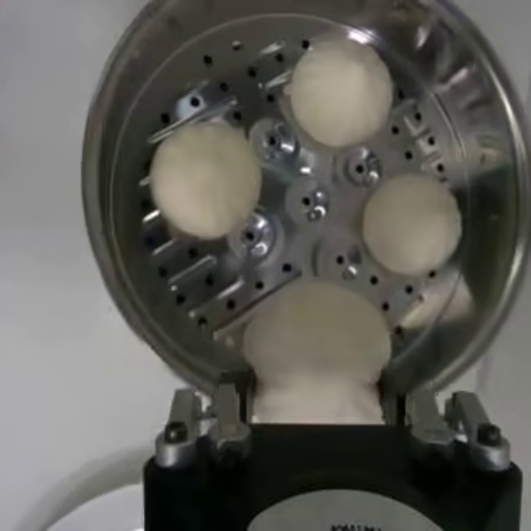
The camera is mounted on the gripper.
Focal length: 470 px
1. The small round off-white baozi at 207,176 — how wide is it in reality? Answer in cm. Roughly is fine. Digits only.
7
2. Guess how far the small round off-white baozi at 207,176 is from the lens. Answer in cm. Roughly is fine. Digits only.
31
